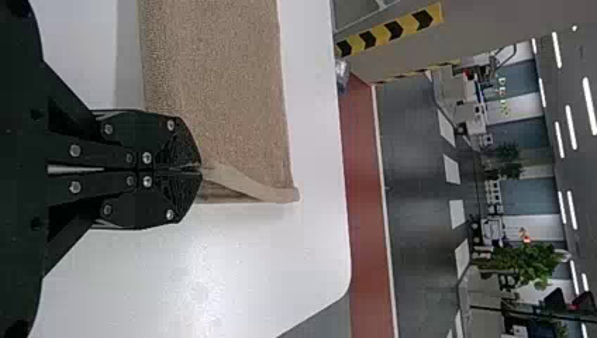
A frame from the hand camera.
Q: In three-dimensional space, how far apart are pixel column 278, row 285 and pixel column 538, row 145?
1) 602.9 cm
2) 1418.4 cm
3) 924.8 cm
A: 2
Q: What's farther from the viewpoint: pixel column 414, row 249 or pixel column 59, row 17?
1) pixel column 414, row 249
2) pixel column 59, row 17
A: 1
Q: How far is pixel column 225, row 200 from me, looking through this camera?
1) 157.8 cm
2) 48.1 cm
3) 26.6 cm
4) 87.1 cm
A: 3
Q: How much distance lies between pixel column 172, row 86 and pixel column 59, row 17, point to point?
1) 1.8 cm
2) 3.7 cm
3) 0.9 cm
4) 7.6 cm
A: 4
